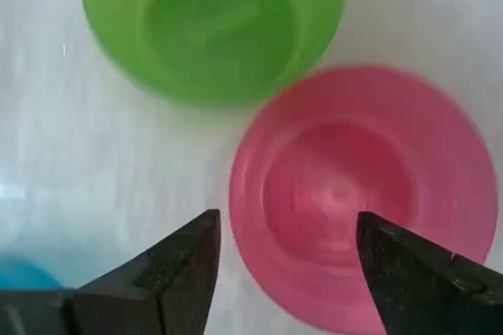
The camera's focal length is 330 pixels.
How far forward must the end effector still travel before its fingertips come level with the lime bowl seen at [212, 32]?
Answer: 11 cm.
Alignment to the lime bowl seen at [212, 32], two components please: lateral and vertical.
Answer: Left: 4 cm, then up: 6 cm.
